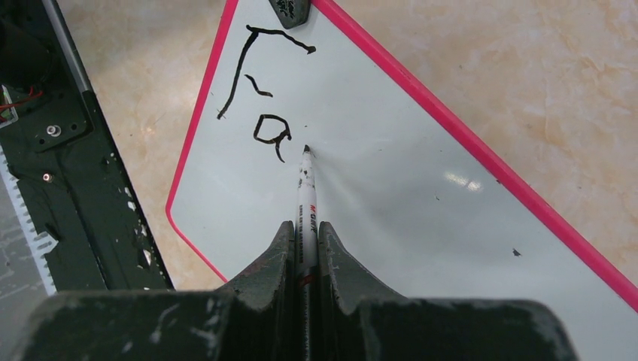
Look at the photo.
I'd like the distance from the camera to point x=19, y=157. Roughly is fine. 37 centimetres
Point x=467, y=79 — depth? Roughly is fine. 37 centimetres
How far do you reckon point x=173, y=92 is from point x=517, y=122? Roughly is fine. 39 centimetres
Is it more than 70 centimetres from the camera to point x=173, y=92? no
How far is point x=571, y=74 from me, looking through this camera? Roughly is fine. 36 centimetres
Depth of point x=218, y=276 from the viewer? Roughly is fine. 34 centimetres
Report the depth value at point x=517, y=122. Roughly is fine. 36 centimetres
